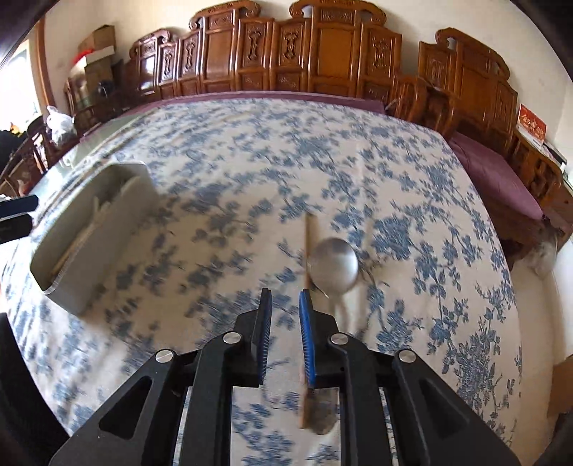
Q1. Work out how far point x=429, y=220 is from point x=338, y=345. Use mm.
A1. 243 millimetres

Q2. What is the true 3D distance from point x=216, y=333 to point x=341, y=69, in mm?
A2. 1261 millimetres

Q3. What's the camera depth reading for point x=441, y=303, in mm?
A3. 170 millimetres

Q4. dist point x=138, y=364 to point x=441, y=303, in mm?
A4. 285 millimetres

Q5. Point x=338, y=345 is how far from the camera, in mm?
A5. 74 millimetres

Q6. distance camera point x=216, y=333
Use mm.
A6. 161 millimetres

Q7. Is point x=147, y=295 more distant from the camera than 100 millimetres? (yes/no)
A7. yes

